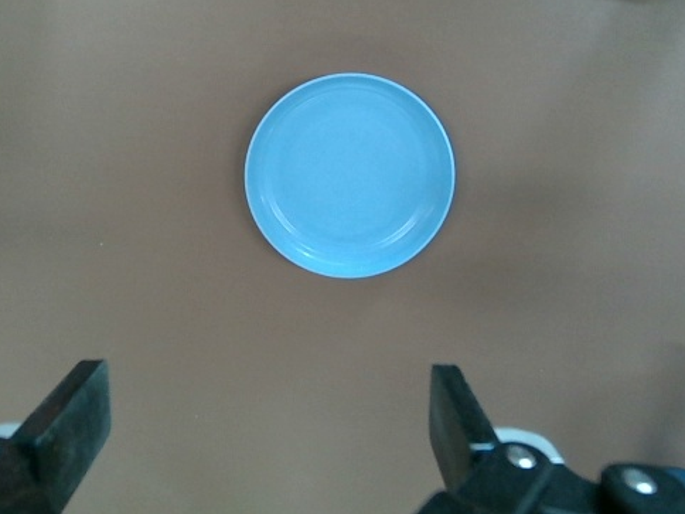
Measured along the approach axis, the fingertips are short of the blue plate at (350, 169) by 380 millimeters.
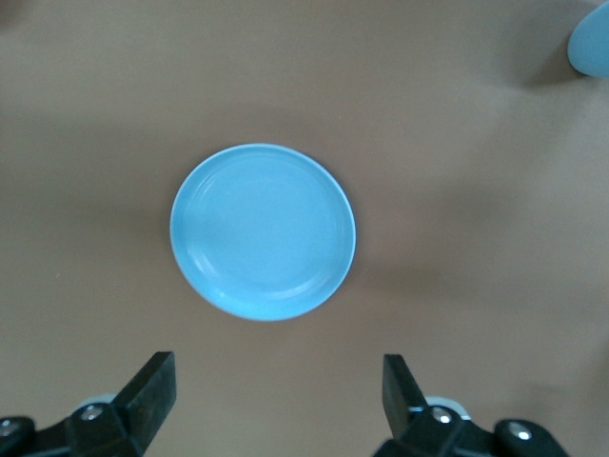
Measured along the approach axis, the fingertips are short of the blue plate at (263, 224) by 251 millimeters.
